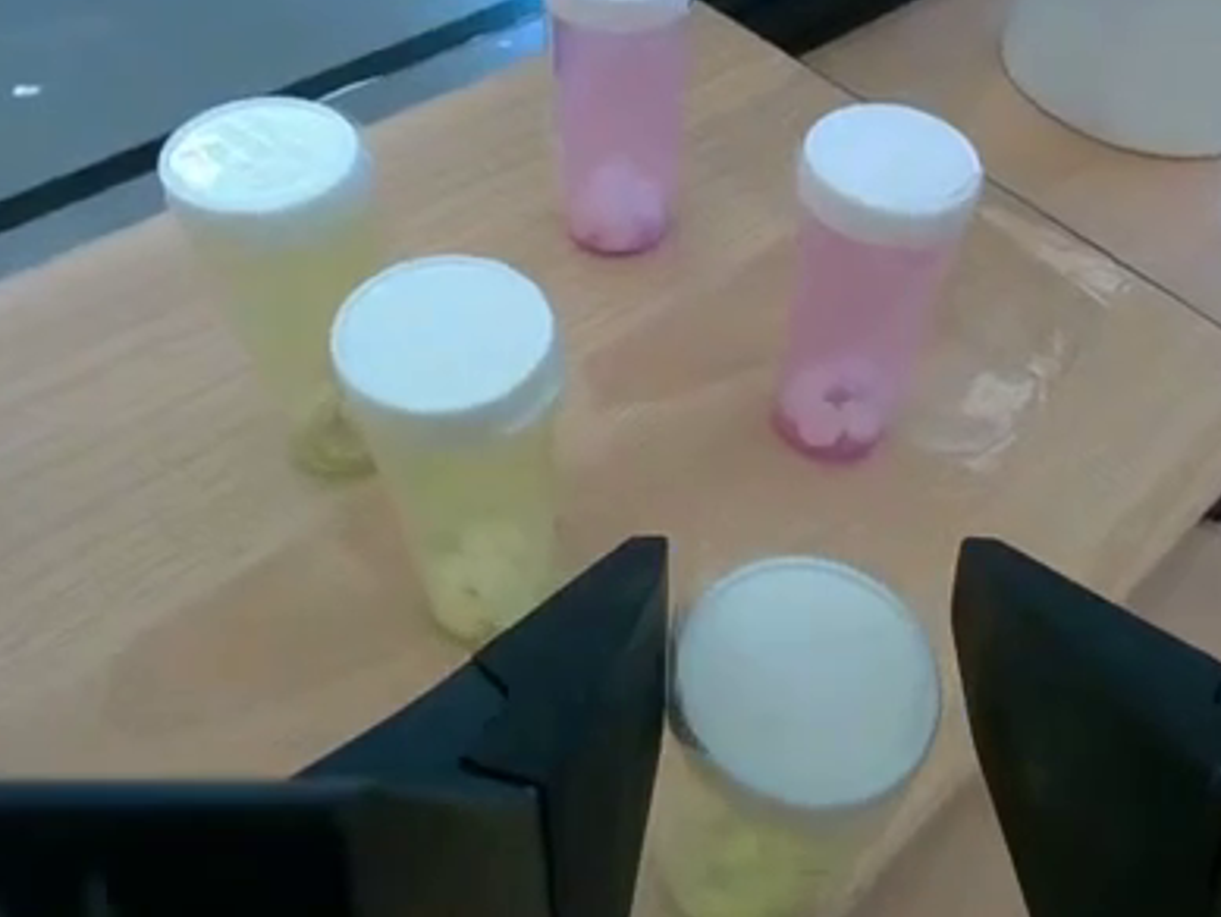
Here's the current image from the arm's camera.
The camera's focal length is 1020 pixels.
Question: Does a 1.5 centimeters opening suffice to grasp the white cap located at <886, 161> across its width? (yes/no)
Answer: no

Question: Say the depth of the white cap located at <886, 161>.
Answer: It's 14.9 centimeters away.

